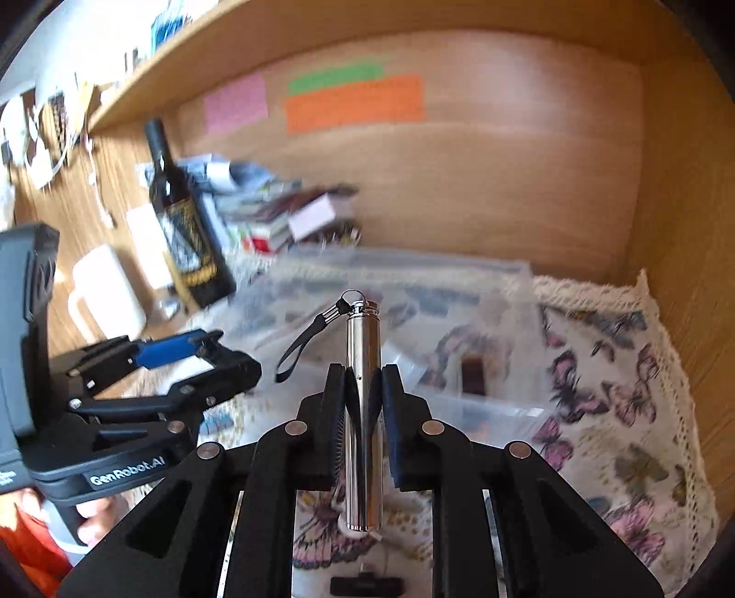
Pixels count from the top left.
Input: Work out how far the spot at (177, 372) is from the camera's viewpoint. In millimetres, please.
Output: 269 millimetres
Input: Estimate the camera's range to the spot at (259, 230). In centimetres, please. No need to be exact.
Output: 37 centimetres
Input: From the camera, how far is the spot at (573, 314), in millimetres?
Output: 266 millimetres
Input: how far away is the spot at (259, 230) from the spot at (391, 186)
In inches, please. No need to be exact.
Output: 8 inches
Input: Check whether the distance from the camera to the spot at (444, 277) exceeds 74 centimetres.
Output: Nope
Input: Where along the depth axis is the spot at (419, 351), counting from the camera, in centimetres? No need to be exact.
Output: 27 centimetres
